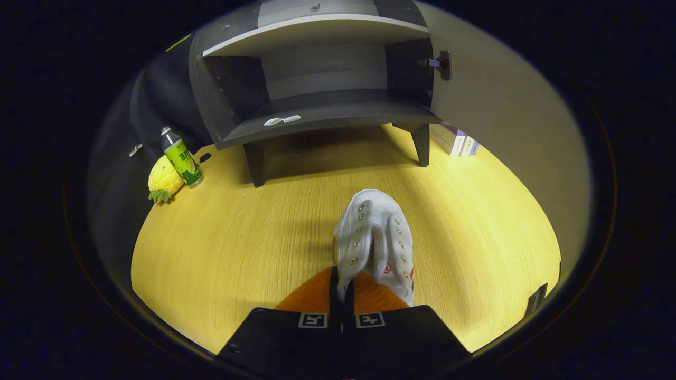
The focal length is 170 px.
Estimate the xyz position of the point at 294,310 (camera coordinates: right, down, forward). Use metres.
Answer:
(-0.027, 0.074, 0.075)

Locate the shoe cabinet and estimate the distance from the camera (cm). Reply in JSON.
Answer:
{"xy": [317, 78], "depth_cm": 36.7}

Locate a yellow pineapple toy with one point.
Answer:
[163, 180]

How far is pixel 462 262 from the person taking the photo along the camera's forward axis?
17.5cm

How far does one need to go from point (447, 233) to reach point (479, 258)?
72 millimetres

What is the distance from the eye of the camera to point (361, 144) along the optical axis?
36.3 cm

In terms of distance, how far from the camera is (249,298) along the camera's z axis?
158 mm

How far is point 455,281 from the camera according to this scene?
159 mm

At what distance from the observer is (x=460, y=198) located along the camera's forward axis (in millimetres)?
247

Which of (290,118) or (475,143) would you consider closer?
(290,118)

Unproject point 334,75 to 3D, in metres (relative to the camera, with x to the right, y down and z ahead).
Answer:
(-0.023, -0.383, 0.364)

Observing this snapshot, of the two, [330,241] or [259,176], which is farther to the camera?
[259,176]

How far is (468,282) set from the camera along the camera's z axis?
0.154 metres

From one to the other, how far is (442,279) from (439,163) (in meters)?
0.255

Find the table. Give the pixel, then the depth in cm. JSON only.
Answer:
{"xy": [222, 248], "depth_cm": 20.7}

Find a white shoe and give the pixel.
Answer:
(375, 240)

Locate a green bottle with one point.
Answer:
(181, 157)

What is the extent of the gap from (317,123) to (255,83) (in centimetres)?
29.3

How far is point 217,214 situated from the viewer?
252 millimetres

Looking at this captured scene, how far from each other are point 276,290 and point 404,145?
38.9 cm

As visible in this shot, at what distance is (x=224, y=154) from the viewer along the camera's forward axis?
407 millimetres

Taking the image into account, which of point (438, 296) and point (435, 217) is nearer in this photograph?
point (438, 296)
